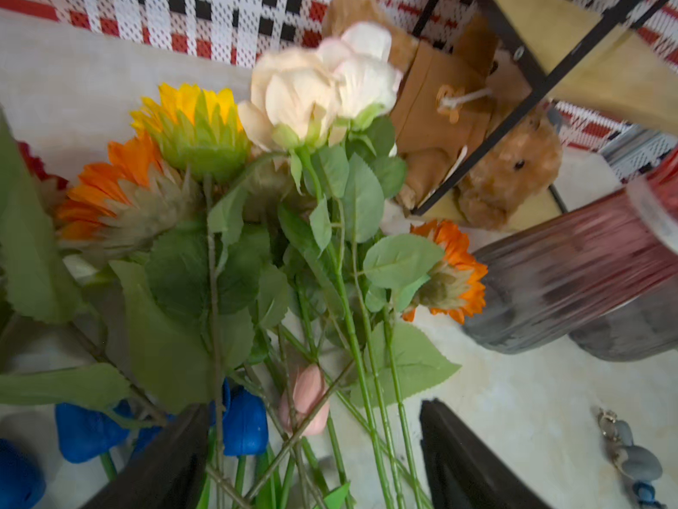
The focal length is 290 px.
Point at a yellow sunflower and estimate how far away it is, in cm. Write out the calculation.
Pixel: (196, 123)
Opposite edges: (166, 160), (232, 93)
Size in the image = sqrt((232 - 166)^2 + (160 - 93)^2) = 94 px
Physical size: about 5.9 cm
Distance from the camera = focal length * physical size / size in the image = 290 * 5.9 / 94 = 18.2 cm
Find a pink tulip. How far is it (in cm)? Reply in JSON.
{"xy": [305, 398], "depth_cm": 19.9}
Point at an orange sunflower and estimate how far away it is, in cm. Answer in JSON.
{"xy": [120, 191], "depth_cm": 16.8}
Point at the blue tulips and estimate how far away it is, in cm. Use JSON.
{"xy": [246, 423], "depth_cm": 18.4}
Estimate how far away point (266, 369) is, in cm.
22.9
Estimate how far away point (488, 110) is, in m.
0.312
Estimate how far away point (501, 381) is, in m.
0.290
